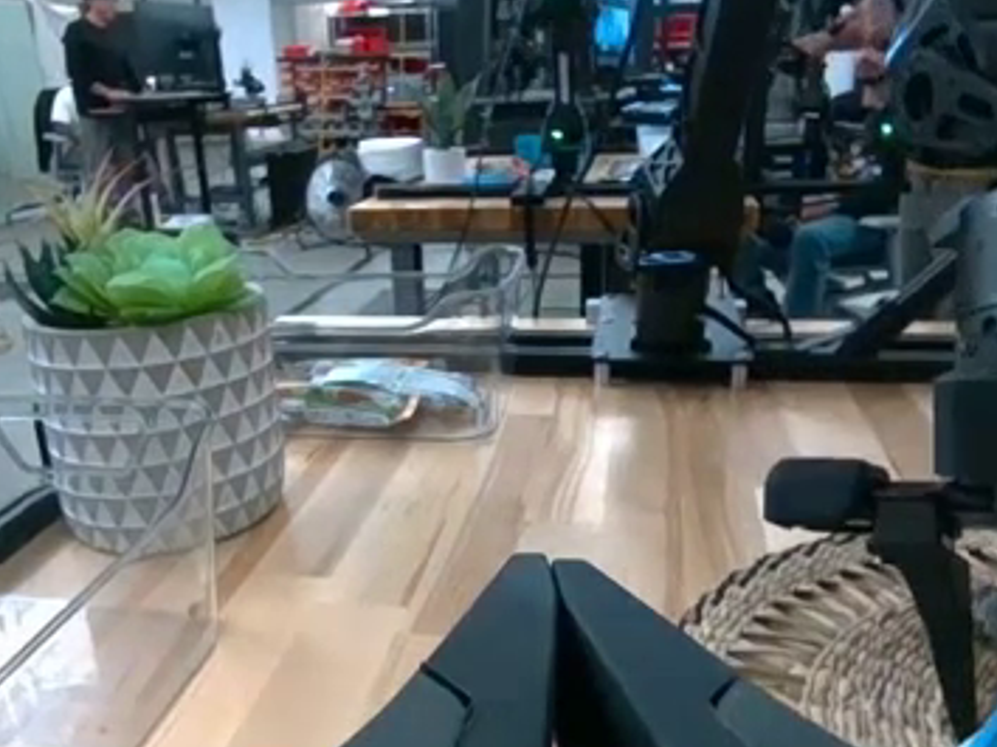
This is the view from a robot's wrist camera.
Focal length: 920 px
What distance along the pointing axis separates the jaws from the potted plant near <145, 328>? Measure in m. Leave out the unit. 0.352
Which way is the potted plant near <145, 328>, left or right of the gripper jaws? left
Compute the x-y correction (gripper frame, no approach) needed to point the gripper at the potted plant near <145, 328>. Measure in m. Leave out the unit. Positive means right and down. [-0.179, 0.044]
